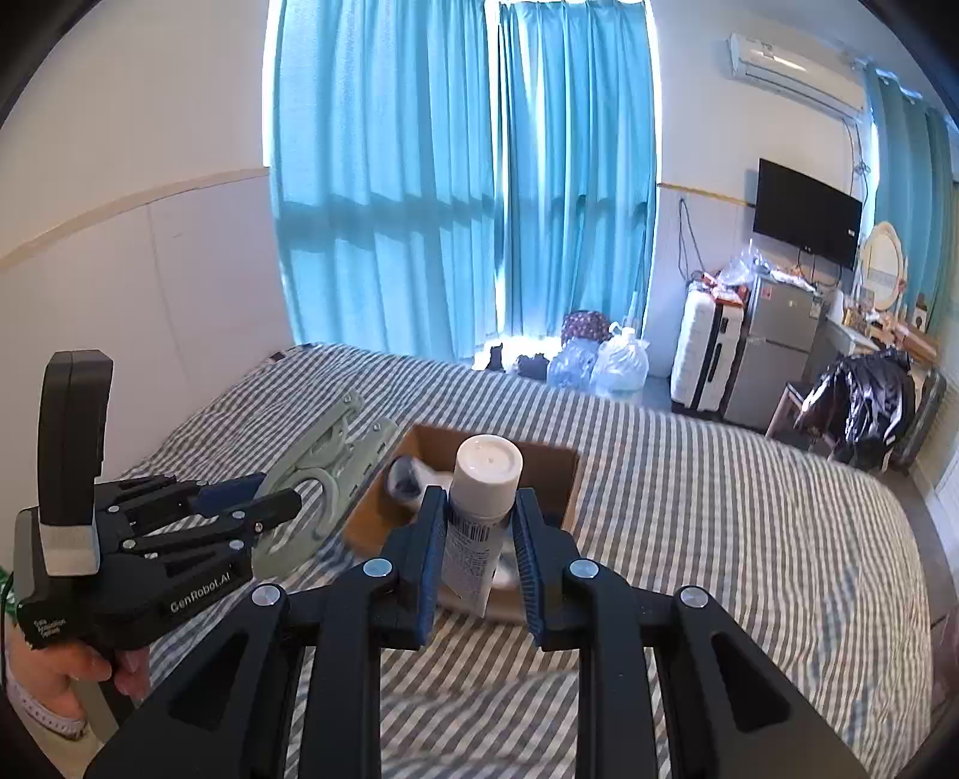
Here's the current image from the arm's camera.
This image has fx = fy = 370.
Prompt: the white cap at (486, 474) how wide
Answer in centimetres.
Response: I'd put it at 1.9 cm.

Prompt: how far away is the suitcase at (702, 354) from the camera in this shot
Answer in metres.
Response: Its depth is about 1.564 m.

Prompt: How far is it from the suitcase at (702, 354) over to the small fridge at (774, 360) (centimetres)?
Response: About 41.6 cm apart.

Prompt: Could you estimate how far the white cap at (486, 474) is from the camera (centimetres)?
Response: The depth is 10.3 cm.

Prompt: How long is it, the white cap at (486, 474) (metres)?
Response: About 0.027 m.

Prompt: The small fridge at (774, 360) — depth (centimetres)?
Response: About 140.5 cm from the camera.

